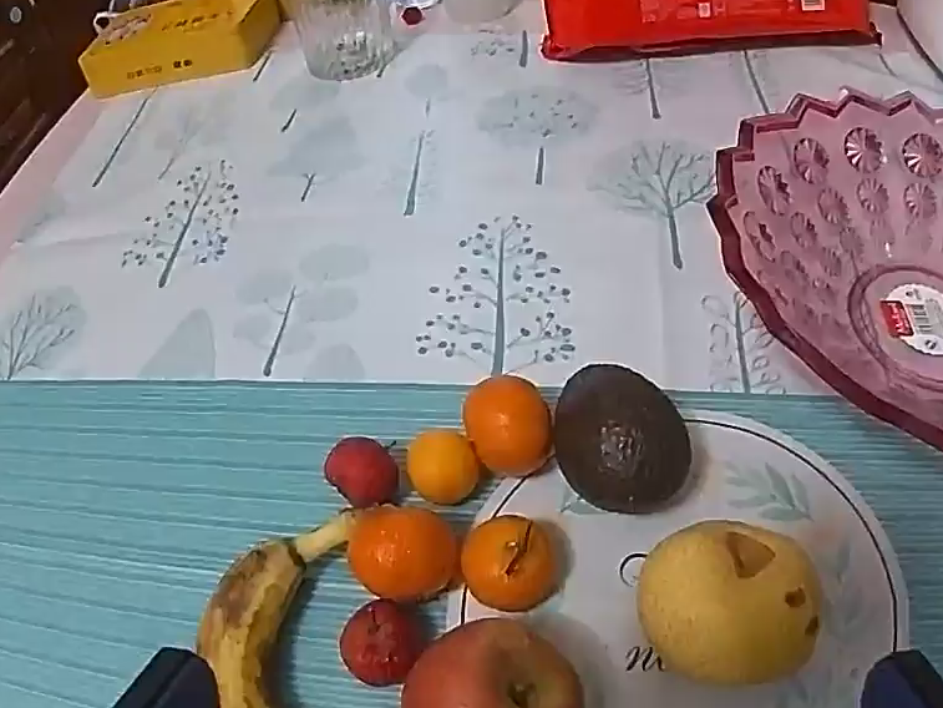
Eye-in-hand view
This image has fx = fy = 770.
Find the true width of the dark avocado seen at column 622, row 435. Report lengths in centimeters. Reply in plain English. Side to side, the width of the dark avocado seen at column 622, row 435 is about 5.6 centimeters.
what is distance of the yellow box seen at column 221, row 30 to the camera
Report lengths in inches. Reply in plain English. Seen from the camera, the yellow box seen at column 221, row 30 lies at a depth of 22.2 inches.
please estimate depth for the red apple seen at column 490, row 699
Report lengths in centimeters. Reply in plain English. Looking through the camera, the red apple seen at column 490, row 699 is about 24.9 centimeters away.
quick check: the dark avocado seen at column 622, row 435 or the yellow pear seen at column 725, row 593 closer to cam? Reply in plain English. The dark avocado seen at column 622, row 435 and the yellow pear seen at column 725, row 593 differ in depth, and the closer of them is the yellow pear.
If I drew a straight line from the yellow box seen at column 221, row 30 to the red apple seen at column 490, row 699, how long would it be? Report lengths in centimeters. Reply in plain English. As the crow flies, the yellow box seen at column 221, row 30 to the red apple seen at column 490, row 699 is 60.4 centimeters.
